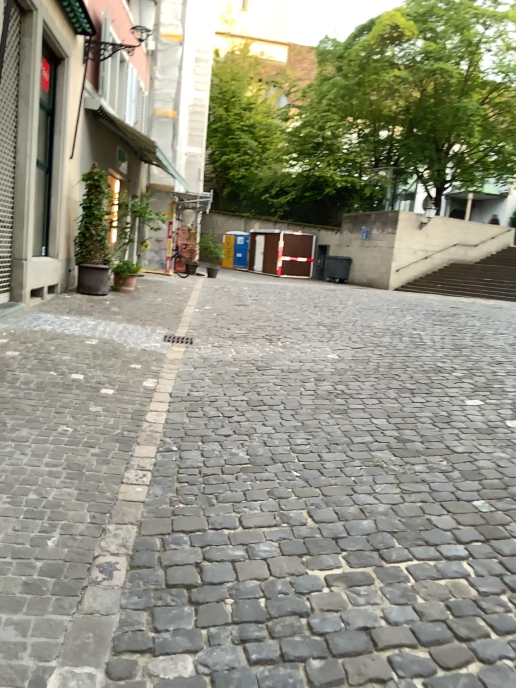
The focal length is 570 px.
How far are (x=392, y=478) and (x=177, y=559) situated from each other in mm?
1483

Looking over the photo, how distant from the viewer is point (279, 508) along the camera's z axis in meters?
3.04

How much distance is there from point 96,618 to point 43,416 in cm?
208

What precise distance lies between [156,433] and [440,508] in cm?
192

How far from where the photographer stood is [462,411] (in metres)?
4.83

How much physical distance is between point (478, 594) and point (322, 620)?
70cm

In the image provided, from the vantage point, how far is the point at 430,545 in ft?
8.95

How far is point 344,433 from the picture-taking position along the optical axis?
4.19m

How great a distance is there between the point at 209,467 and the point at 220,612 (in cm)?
130

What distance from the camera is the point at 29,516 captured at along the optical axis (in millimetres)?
2725

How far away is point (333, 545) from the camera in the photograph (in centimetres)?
270

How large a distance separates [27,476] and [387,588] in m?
1.96

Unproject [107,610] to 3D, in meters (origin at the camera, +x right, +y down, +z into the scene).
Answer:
(-0.58, 1.03, 2.18)

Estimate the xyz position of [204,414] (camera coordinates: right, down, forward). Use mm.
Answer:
(-427, 559, 4438)

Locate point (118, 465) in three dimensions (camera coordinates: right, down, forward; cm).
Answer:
(-84, 73, 339)

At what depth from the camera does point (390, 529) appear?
2863mm

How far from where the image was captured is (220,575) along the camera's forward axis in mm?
2445

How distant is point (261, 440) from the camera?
13.0ft
